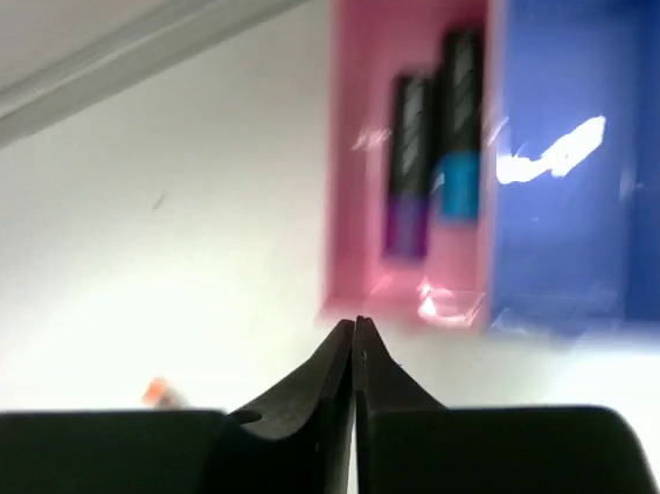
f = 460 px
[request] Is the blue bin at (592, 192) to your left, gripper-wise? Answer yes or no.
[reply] no
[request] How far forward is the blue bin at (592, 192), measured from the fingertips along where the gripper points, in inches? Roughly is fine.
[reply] 4 inches
